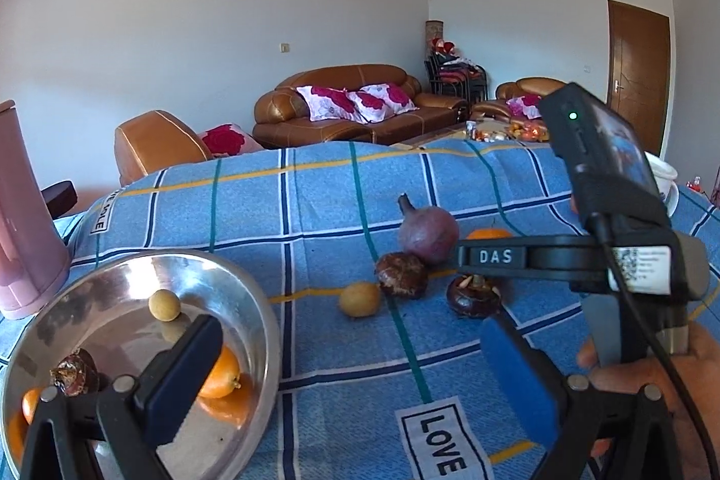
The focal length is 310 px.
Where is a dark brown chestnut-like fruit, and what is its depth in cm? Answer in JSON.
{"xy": [400, 271], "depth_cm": 22.0}
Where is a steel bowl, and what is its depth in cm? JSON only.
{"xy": [100, 315], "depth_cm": 20.2}
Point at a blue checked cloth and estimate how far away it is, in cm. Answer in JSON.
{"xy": [307, 218], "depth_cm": 31.2}
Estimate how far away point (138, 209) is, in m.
0.300
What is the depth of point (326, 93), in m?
2.310
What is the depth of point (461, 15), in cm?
338.4
